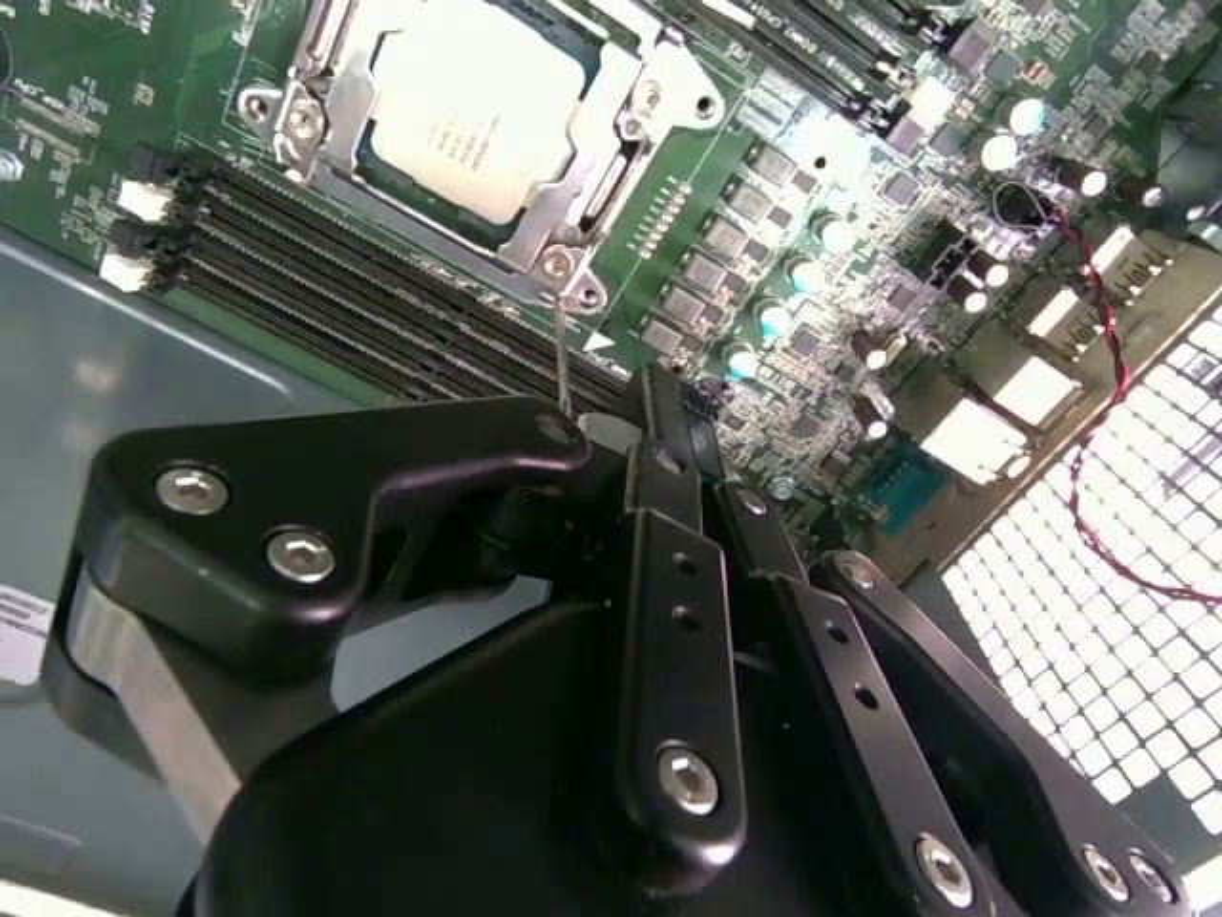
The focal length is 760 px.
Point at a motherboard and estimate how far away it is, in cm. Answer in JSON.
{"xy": [795, 201], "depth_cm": 19.3}
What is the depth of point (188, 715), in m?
0.064
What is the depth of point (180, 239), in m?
0.192
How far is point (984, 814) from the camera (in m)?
0.089
